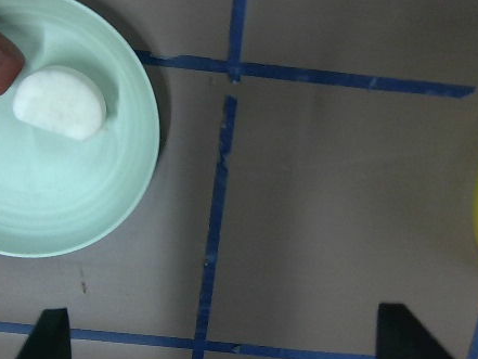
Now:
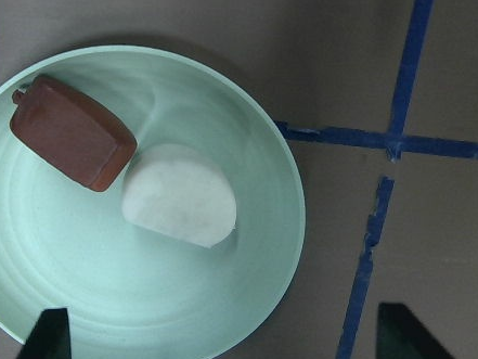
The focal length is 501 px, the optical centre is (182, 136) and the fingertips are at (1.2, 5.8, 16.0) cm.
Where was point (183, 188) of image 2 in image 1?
[58, 92]
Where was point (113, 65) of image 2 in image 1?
[9, 3]
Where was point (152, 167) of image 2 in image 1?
[34, 75]
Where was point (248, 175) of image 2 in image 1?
[119, 92]
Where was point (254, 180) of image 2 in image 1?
[123, 96]
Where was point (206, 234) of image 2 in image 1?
[79, 130]
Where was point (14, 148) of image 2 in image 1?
out of view
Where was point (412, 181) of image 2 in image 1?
[251, 100]
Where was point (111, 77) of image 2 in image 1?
[9, 13]
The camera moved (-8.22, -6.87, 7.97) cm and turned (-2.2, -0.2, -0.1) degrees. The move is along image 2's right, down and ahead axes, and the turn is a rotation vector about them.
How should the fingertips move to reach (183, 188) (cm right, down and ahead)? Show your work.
Same point in image 1: (58, 92)
Lens distortion: small
Without the rotation = (58, 92) rotated by (2.2, 0.2, 0.1) degrees = (59, 72)
Disparity in x = 59 - 183 = -124 px
Pixels from centre = 59 - 182 = -123 px
Depth = (focal length * move right - pixels from centre * move ahead) / disparity = (501 * (-8.22) - (-123) * 7.97) / (-124) = (-4118.22 - (-980.31)) / (-124) = -3137.91 / (-124) = 25.3 cm
Right of the camera = (x - centre x) * depth / focal length = (183 - 182) * 25.3 / 501 = 0.1 cm
Down from the camera = (y - centre y) * depth / focal length = (188 - 136) * 25.3 / 501 = 2.6 cm
From the fingertips = (right, down, depth) - fingertips = (0.1, 2.6, 25.3) - (1.2, 5.8, 16.0) = (-1.1, -3.2, 9.3) cm
Is that point where the fingertips would close? no
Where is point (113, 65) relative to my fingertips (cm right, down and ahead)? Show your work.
Same point in image 1: (9, 3)
Lens distortion: small
Without the rotation = (9, 3) rotated by (2.2, 0.2, 0.1) degrees = (9, -18)
Disparity in x = 9 - 113 = -104 px
Pixels from centre = 9 - 182 = -173 px
Depth = (focal length * move right - pixels from centre * move ahead) / disparity = (501 * (-8.22) - (-173) * 7.97) / (-104) = (-4118.22 - (-1378.81)) / (-104) = -2739.41 / (-104) = 26.3 cm
Right of the camera = (x - centre x) * depth / focal length = (113 - 182) * 26.3 / 501 = -3.6 cm
Down from the camera = (y - centre y) * depth / focal length = (65 - 136) * 26.3 / 501 = -3.7 cm
From the fingertips = (right, down, depth) - fingertips = (-3.6, -3.7, 26.3) - (1.2, 5.8, 16.0) = (-4.8, -9.5, 10.3) cm
Is that point where the fingertips would close? no
